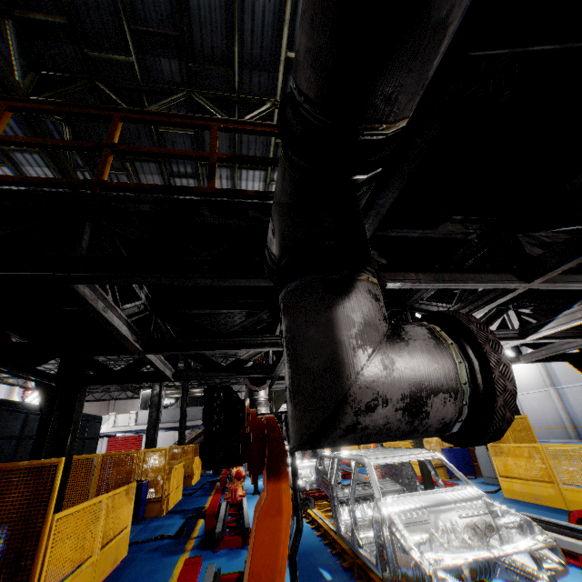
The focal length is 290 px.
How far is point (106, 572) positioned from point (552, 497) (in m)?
11.0

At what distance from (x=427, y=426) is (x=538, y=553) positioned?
3.87 meters

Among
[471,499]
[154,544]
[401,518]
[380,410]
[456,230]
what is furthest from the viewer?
[154,544]

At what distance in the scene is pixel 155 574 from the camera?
588 cm

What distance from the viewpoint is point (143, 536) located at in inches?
332

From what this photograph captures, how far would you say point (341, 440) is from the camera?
1.06 meters

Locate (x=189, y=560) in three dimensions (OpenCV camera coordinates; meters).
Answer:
(-1.63, 4.32, 4.66)

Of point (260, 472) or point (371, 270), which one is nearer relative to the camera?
point (371, 270)

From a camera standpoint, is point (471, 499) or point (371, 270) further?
point (471, 499)

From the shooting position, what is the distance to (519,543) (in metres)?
3.32

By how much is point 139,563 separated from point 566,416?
3133 centimetres

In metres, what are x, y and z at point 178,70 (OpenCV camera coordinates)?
(-2.31, -4.54, 6.00)

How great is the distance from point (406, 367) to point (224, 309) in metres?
3.46

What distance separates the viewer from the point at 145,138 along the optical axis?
286 inches

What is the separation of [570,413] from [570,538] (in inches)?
1050

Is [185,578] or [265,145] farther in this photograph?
[265,145]

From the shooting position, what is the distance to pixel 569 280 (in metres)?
2.96

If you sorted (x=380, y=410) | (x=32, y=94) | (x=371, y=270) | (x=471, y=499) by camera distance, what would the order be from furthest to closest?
1. (x=32, y=94)
2. (x=471, y=499)
3. (x=371, y=270)
4. (x=380, y=410)

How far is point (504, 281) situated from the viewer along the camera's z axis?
9.05 feet

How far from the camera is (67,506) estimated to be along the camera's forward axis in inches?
292

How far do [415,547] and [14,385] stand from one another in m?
33.9

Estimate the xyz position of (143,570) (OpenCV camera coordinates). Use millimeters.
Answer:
(-3098, 5863, 6102)

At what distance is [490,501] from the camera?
414cm
